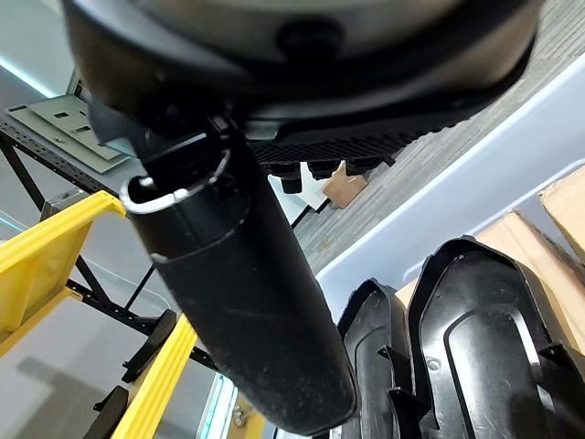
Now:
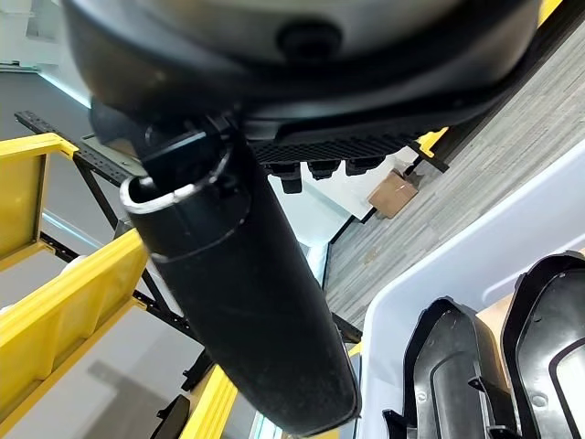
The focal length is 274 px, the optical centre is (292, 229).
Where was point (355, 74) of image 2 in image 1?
on the gripper
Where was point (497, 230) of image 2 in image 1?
[416, 216]
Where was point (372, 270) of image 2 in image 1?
[324, 258]
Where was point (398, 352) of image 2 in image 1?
hidden
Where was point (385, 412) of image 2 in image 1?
hidden
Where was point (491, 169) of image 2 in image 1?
[430, 165]
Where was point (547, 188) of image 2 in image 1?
[458, 179]
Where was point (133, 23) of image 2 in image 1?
on the gripper
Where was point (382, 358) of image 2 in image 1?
hidden
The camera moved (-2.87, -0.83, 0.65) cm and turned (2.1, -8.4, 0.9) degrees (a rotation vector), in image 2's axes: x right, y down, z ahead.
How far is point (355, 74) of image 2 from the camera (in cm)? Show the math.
In image 1: it moves with the camera, so can't triangulate
Depth ≈ 5.4 cm
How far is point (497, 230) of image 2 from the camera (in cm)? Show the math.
In image 1: (416, 216)
Lens distortion: small
Without the rotation = (416, 216) rotated by (-2.1, 8.4, -0.9) degrees = (468, 223)
Shift in x = 468 - 497 = -29 px
Pixels from centre = 468 - 292 = 176 px
Depth = (focal length · move right - pixels from centre · move ahead) / shift = (274 · (-2.87) - 176 · 0.65) / (-29) = (-786.38 - 114.4) / (-29) = -900.78 / (-29) = 31.1 cm
